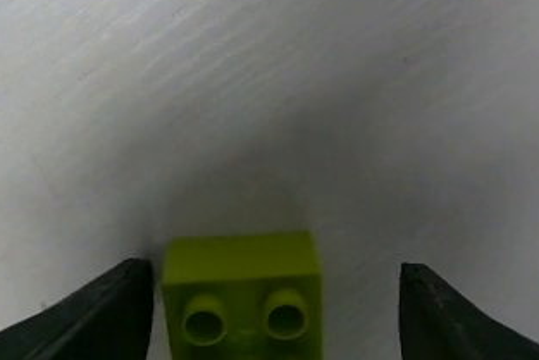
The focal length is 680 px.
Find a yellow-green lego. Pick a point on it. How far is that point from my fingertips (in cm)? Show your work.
Where the fingertips would meet: pixel (272, 277), depth ≈ 14.9 cm
Yellow-green lego: pixel (245, 347), depth ≈ 13.7 cm
Ahead = object depth − fingertip depth = 13.7 − 14.9 = -1.2 cm
Right of the fingertips ≈ -0.5 cm
Down from the fingertips ≈ 1.3 cm
Total distance = √(ahead² + right² + down²) = √((-1.2)² + (-0.5)² + 1.3²) = 1.8 cm
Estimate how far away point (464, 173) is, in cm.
14.8
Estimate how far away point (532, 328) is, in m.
0.167
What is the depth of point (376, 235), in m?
0.152
